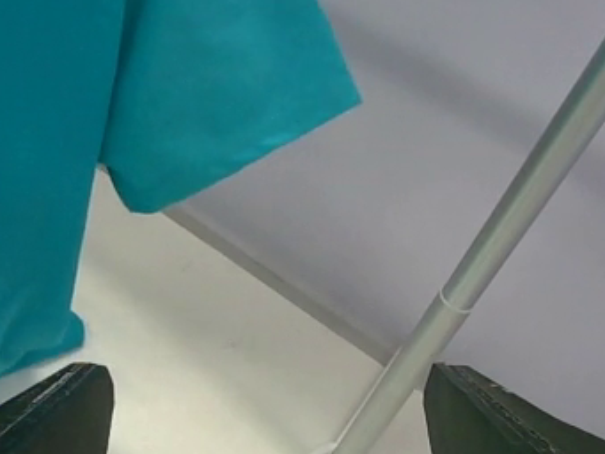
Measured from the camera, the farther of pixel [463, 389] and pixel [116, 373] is pixel [116, 373].
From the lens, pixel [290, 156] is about 0.696 m away.
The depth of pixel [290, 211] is 0.728 m.
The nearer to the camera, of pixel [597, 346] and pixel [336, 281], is pixel [597, 346].
